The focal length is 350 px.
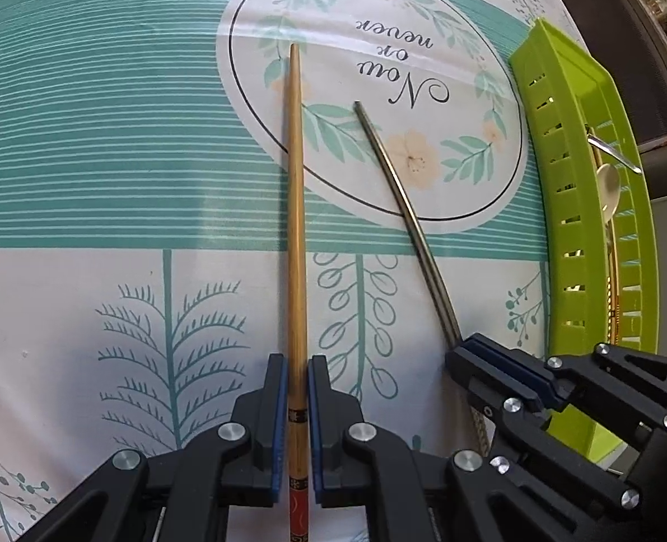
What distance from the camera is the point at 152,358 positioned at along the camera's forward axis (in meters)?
0.120

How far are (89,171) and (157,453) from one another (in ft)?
0.408

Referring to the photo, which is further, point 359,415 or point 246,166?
point 246,166

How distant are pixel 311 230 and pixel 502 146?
5.46 inches

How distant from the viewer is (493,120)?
189 mm

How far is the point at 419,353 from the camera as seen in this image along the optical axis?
0.156m

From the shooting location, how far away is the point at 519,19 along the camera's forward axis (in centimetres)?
22.9

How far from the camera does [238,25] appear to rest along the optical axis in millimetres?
142

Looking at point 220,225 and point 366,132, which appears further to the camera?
point 366,132

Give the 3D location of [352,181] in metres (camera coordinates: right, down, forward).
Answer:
(0.009, -0.040, 0.153)

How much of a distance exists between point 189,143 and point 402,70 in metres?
0.124

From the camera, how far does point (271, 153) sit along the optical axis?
5.59 inches

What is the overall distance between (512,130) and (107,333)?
0.833 ft

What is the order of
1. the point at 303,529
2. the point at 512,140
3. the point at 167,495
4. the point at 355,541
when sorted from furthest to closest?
the point at 512,140, the point at 355,541, the point at 303,529, the point at 167,495

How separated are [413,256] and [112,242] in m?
0.132

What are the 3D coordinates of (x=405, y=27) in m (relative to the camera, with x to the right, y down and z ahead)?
(0.050, -0.154, 0.176)

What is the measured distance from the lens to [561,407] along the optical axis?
0.110 metres

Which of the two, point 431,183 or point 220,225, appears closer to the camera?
point 220,225

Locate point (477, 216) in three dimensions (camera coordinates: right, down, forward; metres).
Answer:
(0.078, -0.029, 0.174)

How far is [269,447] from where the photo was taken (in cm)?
7.5

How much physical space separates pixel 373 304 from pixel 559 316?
5.02 inches

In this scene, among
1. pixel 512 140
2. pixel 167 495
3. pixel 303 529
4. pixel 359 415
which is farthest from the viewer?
pixel 512 140

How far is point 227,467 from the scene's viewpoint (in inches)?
2.71
